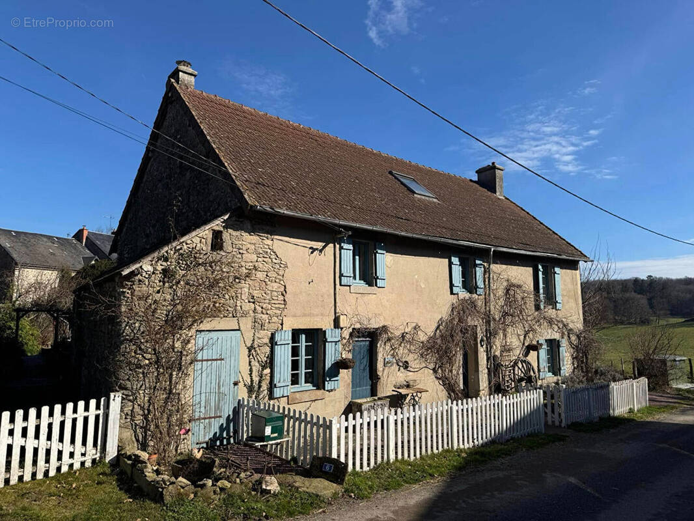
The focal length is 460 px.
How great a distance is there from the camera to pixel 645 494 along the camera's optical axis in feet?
20.8

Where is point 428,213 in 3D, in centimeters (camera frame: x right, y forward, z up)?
(239, 1340, 138)

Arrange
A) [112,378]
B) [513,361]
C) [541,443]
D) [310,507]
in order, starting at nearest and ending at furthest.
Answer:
1. [310,507]
2. [112,378]
3. [541,443]
4. [513,361]

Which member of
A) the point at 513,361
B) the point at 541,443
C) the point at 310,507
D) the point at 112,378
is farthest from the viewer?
the point at 513,361

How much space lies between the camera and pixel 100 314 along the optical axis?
26.8 ft

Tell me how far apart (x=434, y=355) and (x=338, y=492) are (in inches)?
249

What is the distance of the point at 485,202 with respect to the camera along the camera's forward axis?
18.0m

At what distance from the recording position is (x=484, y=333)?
13.0m

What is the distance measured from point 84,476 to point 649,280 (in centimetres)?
5905

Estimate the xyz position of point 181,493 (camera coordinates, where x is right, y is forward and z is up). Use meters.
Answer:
(-2.00, 5.55, -2.82)

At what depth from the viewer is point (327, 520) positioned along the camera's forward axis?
5.29 meters

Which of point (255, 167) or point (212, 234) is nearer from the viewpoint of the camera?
point (212, 234)

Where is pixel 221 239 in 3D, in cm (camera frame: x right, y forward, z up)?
(-234, 855, 38)

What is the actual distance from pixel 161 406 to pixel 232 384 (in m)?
1.37

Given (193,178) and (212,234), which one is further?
(193,178)

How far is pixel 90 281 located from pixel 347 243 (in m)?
5.26

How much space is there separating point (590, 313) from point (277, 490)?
15.9 meters

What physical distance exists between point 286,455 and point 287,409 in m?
0.70

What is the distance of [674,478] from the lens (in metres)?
7.05

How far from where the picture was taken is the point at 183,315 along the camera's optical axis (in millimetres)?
7660

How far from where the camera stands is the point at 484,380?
1303 centimetres

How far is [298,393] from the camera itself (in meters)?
9.24

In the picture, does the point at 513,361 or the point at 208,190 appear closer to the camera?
the point at 208,190
